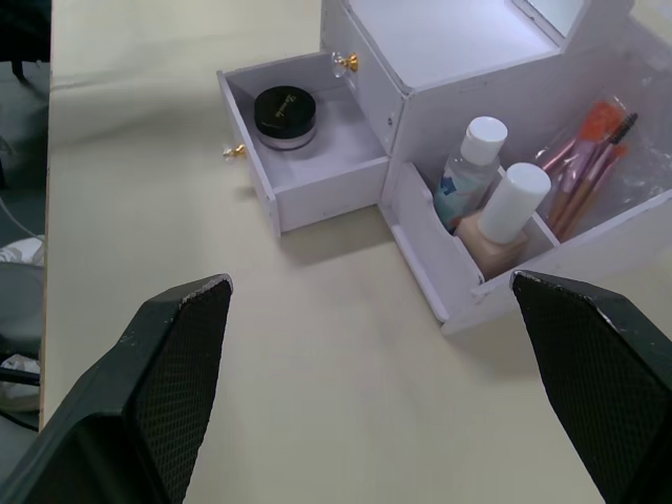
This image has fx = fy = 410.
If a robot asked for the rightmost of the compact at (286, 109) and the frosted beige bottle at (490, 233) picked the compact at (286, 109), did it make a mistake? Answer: yes
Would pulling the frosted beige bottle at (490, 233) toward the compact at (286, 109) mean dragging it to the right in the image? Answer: no
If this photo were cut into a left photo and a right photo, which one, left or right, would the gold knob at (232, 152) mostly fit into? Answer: left
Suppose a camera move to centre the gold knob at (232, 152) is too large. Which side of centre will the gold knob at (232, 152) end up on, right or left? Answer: right
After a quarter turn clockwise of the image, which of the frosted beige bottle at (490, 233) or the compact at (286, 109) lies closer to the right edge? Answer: the compact
